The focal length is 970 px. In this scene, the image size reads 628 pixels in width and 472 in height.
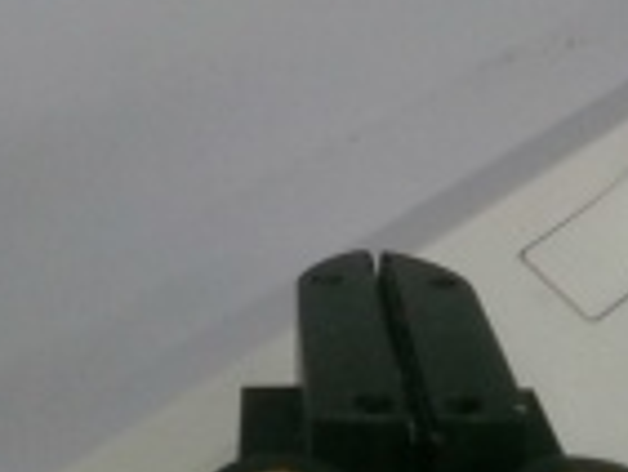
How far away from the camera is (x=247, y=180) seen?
6.67 inches

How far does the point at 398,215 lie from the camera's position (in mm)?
168

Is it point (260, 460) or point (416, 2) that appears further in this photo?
point (416, 2)

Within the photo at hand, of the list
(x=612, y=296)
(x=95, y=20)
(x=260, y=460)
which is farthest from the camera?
(x=95, y=20)

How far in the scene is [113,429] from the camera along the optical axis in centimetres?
13.7

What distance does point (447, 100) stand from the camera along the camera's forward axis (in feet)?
0.615

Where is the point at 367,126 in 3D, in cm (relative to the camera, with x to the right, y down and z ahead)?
(1.0, -2.0, 18.0)

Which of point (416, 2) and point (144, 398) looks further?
point (416, 2)

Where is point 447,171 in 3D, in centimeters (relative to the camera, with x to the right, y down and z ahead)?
(2.4, -1.1, 17.6)

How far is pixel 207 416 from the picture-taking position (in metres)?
0.105

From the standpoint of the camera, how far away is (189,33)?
0.190 m

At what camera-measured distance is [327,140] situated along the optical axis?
0.177 meters

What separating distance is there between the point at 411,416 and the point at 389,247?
8.5 cm

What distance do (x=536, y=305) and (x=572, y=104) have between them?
0.244 ft

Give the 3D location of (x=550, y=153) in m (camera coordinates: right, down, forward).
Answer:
(0.044, -0.015, 0.182)

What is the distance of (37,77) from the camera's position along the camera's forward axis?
178mm

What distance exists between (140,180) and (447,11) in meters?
0.078

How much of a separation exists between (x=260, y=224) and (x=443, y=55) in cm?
5.8

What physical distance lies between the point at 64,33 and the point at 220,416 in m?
0.106

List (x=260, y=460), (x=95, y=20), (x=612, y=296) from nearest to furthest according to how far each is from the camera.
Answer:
1. (x=260, y=460)
2. (x=612, y=296)
3. (x=95, y=20)

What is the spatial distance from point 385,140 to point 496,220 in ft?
0.151

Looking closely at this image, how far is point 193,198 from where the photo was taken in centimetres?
16.5

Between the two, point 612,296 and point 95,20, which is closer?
point 612,296
